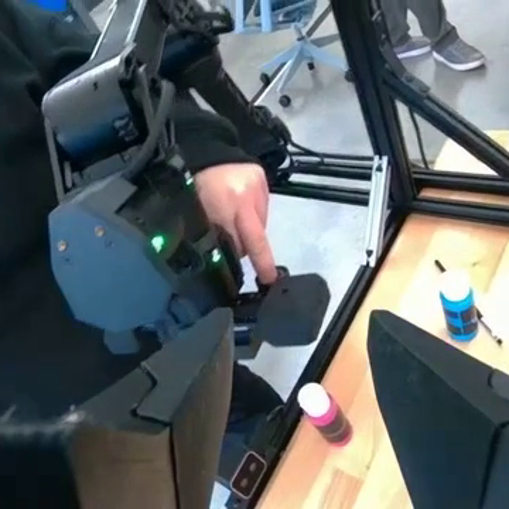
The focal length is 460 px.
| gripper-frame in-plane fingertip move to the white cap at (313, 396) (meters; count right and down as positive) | [+0.04, +0.24] |
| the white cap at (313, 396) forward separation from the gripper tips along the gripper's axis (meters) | 0.28 |
